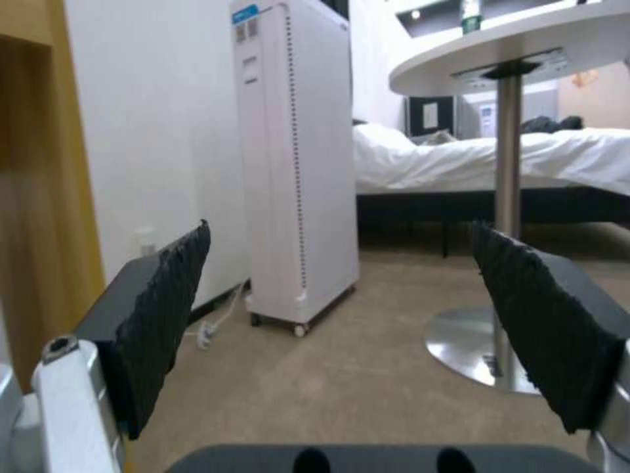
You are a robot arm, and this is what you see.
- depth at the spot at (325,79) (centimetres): 128.5
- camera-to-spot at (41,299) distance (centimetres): 55.7
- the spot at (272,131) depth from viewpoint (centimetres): 115.3
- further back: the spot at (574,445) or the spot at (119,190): spot at (119,190)
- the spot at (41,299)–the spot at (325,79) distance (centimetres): 105.7
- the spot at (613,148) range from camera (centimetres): 152.7
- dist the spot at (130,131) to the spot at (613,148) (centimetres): 215.9
